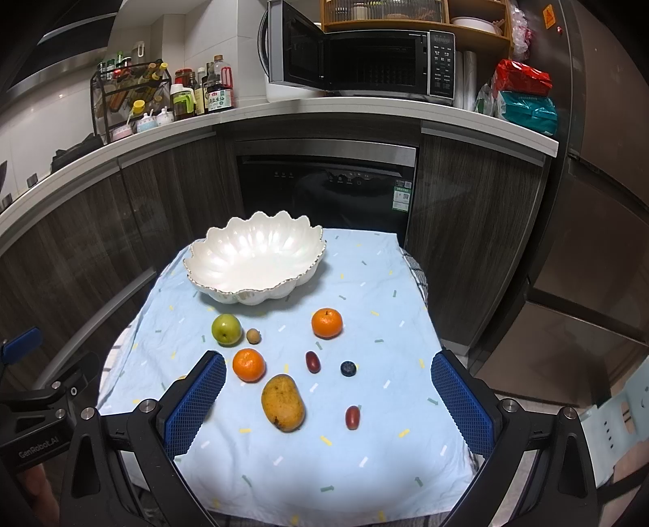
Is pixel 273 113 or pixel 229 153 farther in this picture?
pixel 229 153

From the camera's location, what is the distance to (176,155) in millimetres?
570

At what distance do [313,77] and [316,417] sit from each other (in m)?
0.797

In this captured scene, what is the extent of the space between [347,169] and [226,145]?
0.444 m

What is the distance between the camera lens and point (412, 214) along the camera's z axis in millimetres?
614

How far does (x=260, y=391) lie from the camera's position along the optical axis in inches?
11.91

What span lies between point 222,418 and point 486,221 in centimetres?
67.4

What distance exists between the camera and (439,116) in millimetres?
412

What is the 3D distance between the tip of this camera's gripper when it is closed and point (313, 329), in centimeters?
25.0

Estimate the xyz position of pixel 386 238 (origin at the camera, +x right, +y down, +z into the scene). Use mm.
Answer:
(137, -97, 574)

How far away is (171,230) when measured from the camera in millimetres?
650

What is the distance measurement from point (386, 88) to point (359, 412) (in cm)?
84.5

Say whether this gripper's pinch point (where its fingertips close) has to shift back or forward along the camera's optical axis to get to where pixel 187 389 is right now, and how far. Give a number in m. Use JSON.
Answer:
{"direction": "back", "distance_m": 0.055}

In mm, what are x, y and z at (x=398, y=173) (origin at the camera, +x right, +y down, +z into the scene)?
(174, -265, 564)

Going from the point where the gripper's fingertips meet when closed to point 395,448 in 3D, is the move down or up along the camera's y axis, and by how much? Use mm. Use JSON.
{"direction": "down", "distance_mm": 159}

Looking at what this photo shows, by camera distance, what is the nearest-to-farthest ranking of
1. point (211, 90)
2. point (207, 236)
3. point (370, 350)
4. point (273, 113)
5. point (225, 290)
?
1. point (370, 350)
2. point (225, 290)
3. point (207, 236)
4. point (273, 113)
5. point (211, 90)

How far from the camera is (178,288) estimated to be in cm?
46.0

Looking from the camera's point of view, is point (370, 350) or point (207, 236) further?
point (207, 236)

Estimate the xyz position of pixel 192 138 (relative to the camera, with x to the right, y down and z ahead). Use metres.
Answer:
(-0.418, -0.436, 0.596)

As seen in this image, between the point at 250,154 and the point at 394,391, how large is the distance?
0.771 meters

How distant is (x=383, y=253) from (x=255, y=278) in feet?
0.911

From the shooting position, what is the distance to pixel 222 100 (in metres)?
0.660

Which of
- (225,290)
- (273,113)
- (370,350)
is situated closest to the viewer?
(370,350)

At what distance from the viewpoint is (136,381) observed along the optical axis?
286 millimetres

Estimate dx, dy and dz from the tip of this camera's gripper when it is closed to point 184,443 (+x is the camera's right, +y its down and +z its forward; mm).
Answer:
(-52, 21, -66)

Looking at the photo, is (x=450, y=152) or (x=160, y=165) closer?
(x=450, y=152)

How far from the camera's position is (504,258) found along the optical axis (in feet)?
1.802
